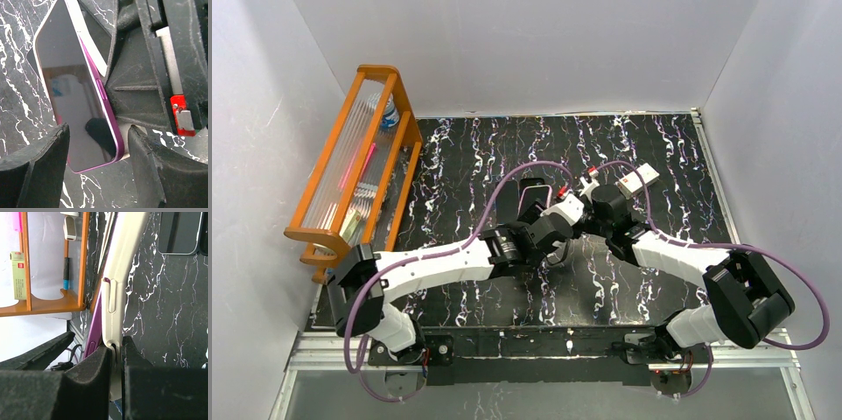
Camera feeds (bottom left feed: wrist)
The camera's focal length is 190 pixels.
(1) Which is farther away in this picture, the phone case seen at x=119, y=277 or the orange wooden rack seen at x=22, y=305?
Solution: orange wooden rack
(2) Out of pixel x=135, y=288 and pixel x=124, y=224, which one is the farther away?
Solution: pixel x=135, y=288
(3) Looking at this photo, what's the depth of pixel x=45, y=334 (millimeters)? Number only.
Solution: 762
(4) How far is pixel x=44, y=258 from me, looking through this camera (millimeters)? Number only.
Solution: 662
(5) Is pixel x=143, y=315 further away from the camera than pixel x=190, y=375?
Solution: yes
